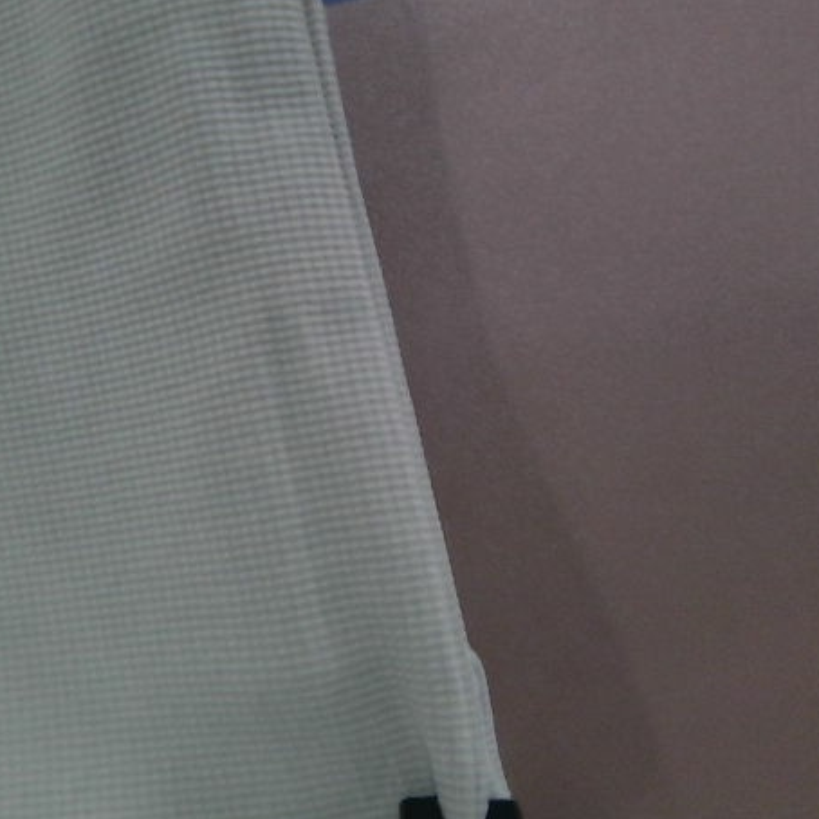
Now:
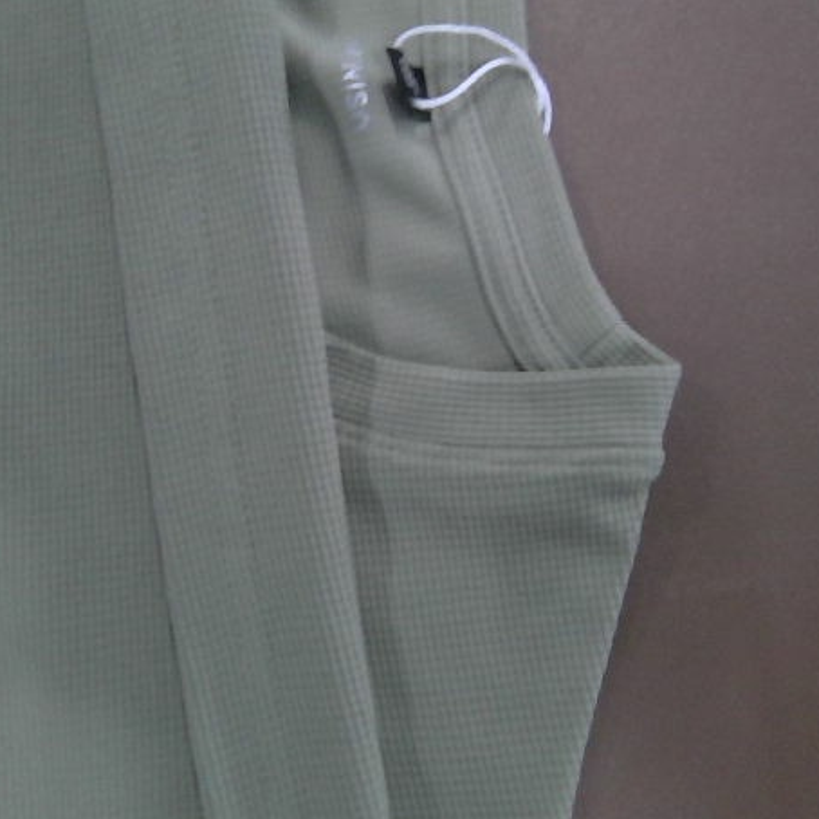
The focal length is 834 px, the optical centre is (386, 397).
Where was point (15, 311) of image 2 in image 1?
out of view
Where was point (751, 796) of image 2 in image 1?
out of view
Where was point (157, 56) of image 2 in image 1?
out of view
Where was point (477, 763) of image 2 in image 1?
out of view
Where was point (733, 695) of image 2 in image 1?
out of view
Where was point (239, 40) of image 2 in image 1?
out of view
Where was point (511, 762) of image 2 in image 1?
out of view
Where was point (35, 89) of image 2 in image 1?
out of view
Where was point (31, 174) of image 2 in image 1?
out of view
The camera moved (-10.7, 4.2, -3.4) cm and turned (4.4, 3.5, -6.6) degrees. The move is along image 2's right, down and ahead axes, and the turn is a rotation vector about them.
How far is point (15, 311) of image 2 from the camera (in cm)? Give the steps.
Same point in image 1: out of view, so can't triangulate
Depth: about 20.2 cm
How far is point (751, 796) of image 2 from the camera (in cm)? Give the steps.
Same point in image 1: out of view, so can't triangulate
Depth: about 19.2 cm
